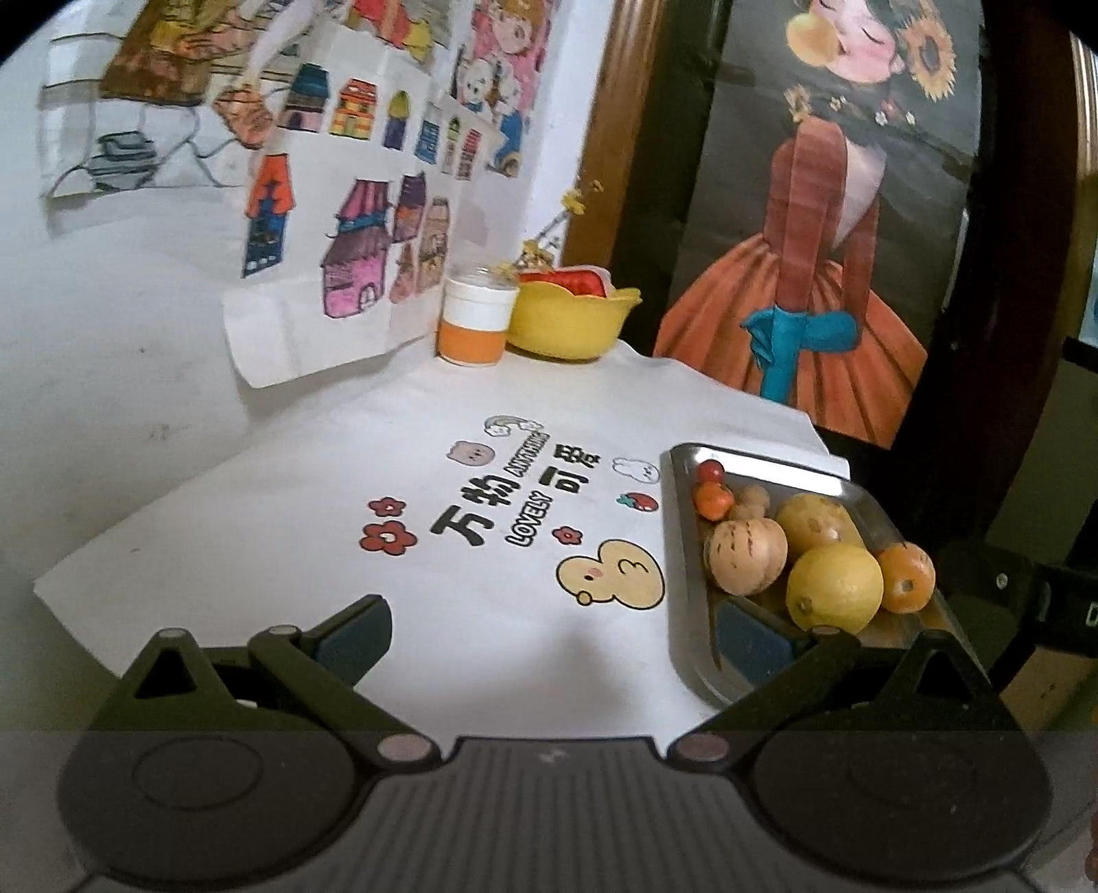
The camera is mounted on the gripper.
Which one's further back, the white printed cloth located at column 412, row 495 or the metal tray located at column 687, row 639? The white printed cloth.
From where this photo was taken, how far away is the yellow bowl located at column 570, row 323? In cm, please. About 59.7 centimetres.
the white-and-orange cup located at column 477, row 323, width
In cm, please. About 7.7 centimetres.
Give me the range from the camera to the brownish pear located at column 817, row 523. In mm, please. About 288 millimetres.
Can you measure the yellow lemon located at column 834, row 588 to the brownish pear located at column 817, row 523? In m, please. About 0.065 metres.
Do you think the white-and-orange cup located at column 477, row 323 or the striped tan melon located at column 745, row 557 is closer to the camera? The striped tan melon.
